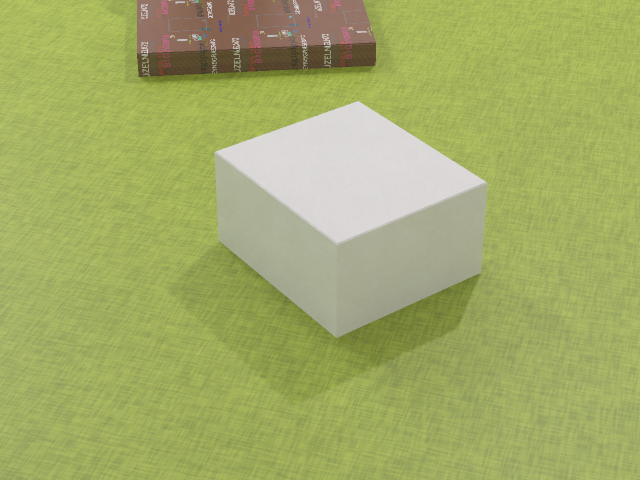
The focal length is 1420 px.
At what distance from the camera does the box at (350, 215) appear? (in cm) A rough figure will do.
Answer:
81 cm
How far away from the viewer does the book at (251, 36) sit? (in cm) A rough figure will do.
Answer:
112 cm
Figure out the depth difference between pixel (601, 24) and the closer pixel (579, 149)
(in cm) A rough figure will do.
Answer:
17 cm
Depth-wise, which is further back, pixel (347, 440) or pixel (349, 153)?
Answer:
pixel (349, 153)
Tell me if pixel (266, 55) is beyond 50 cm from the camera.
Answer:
yes
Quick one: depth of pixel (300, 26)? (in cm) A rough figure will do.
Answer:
113 cm
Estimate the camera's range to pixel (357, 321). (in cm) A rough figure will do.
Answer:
83 cm
